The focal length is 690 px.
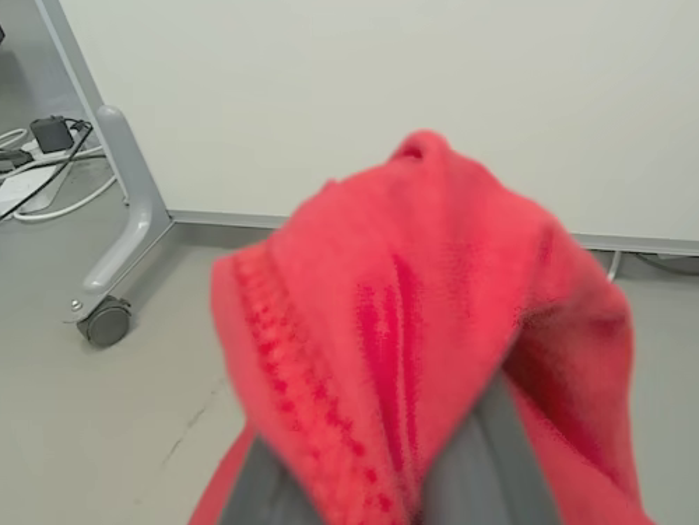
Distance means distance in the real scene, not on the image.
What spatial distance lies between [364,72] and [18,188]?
32.81 inches

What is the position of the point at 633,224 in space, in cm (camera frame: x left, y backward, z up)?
(-30.5, -71.6, 4.0)

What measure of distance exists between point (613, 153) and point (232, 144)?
0.448 m

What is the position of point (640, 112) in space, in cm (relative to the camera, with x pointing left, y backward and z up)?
(-27.8, -62.7, 14.3)

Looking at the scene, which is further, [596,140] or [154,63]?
[154,63]

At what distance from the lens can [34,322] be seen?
3.198ft

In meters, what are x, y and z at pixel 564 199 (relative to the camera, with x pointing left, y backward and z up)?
(-0.230, -0.723, 0.068)

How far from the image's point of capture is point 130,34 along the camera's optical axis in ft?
2.581

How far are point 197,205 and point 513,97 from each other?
1.548 ft

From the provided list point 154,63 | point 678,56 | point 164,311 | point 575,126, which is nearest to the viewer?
point 678,56

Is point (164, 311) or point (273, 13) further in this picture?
point (164, 311)

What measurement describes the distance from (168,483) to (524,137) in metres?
0.506

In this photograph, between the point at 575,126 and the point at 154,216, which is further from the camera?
the point at 154,216

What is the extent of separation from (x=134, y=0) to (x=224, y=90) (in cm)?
13.6

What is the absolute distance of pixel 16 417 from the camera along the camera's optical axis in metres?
0.842

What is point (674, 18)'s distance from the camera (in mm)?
559

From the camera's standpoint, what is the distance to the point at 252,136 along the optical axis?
2.711 feet

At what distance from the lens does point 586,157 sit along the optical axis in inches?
26.85

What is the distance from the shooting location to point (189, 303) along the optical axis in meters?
0.928

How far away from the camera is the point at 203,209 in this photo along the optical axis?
0.947m

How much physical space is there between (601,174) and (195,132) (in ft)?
1.603

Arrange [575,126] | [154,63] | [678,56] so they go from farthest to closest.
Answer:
[154,63]
[575,126]
[678,56]

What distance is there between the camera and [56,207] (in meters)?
1.215
